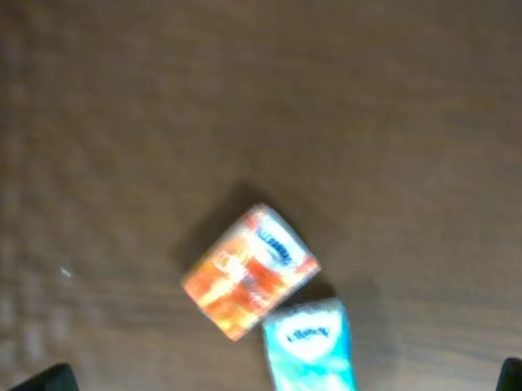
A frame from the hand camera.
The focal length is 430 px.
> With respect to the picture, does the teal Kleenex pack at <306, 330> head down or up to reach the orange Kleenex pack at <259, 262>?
up
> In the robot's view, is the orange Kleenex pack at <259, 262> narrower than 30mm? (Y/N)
N
